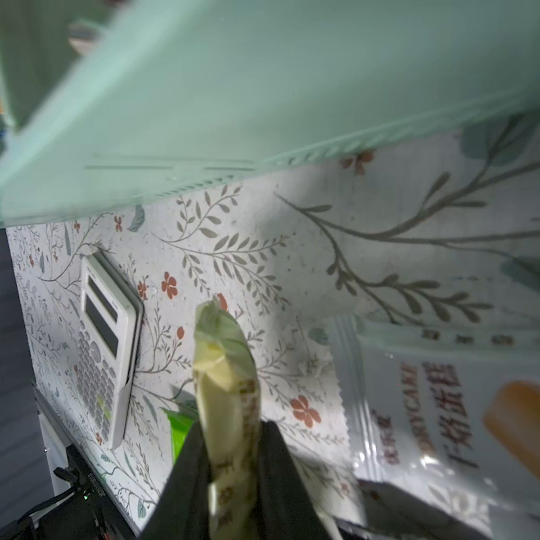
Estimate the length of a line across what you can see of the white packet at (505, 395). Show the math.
Real size ≈ 4.4 cm
Edge pixels: (502, 509), (507, 330)
Size in pixels = √((507 - 502)² + (509 - 330)²) = 179 px
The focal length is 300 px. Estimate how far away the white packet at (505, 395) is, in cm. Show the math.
Distance from the camera = focal length · real size / size in pixels = 300 · 4.4 / 179 = 7.4 cm
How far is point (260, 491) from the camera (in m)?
0.07
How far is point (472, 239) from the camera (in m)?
0.08
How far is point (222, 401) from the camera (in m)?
0.07
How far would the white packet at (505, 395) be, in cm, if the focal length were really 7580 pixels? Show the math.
Distance from the camera = focal length · real size / size in pixels = 7580 · 4.4 / 179 = 186.3 cm
